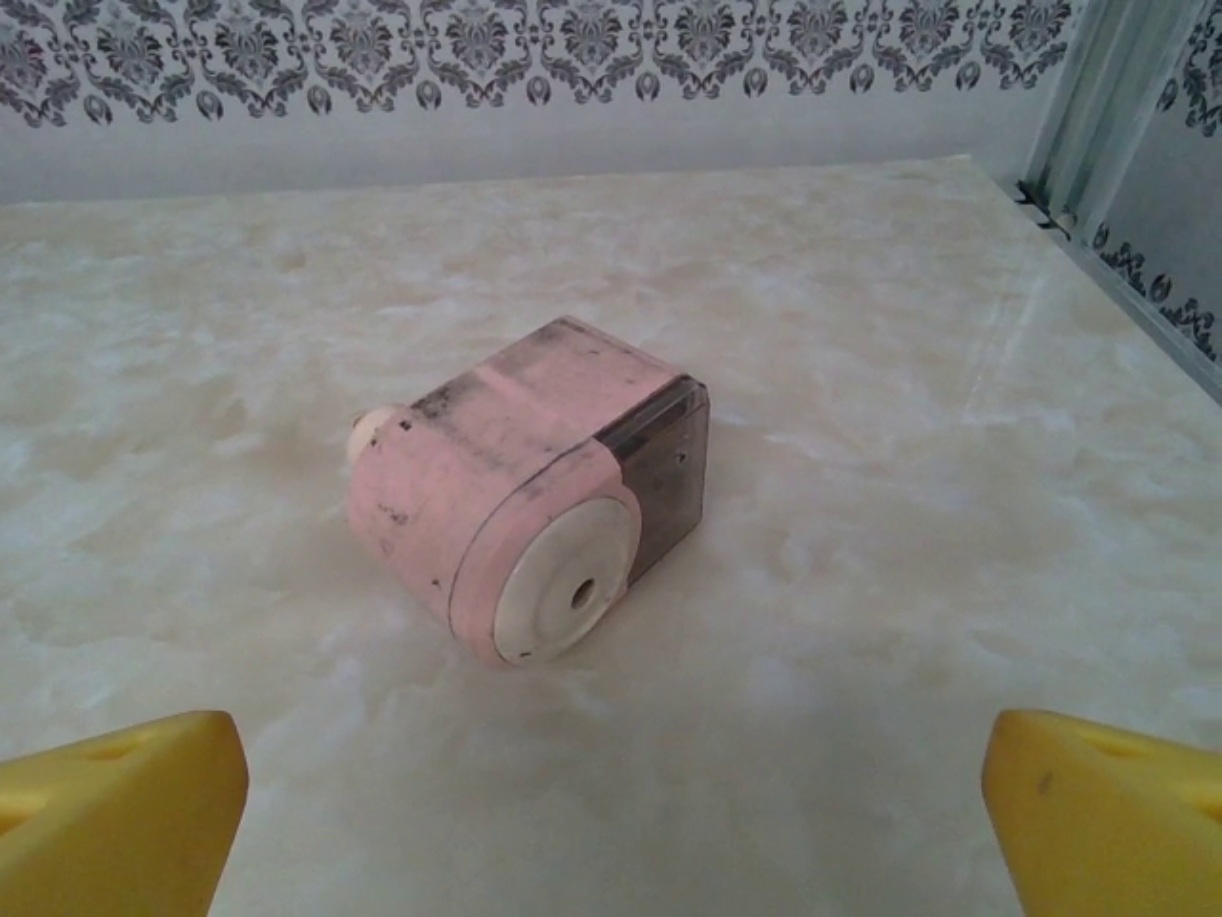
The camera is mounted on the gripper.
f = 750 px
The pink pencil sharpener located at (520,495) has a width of 88 millimeters.
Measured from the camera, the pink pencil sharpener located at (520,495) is 170 millimeters away.
